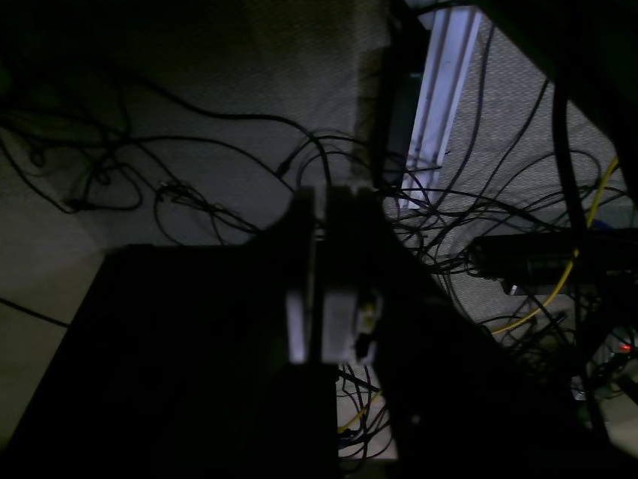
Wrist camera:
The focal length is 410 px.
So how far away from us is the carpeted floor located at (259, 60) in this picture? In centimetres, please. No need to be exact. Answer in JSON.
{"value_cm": 62}
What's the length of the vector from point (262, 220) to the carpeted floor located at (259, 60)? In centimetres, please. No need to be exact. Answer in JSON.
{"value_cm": 32}
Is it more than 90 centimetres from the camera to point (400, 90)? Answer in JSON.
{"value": false}
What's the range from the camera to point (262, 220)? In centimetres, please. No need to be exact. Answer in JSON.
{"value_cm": 85}
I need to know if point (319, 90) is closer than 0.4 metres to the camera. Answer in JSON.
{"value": false}
